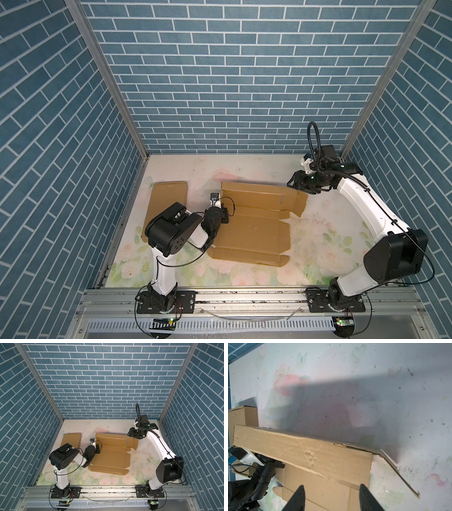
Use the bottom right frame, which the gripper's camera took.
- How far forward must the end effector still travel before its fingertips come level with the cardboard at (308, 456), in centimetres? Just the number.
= 6.3
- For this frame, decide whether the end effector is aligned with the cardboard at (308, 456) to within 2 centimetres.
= No.
